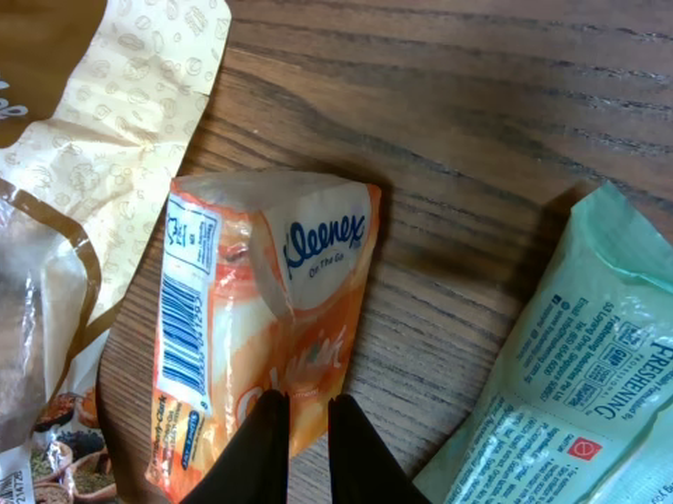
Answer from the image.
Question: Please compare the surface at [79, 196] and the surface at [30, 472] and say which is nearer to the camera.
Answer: the surface at [79, 196]

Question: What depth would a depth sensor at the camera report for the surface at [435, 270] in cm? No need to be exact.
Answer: about 12 cm

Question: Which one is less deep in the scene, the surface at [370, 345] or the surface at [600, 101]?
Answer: the surface at [600, 101]

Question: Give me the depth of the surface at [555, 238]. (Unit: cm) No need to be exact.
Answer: about 11 cm

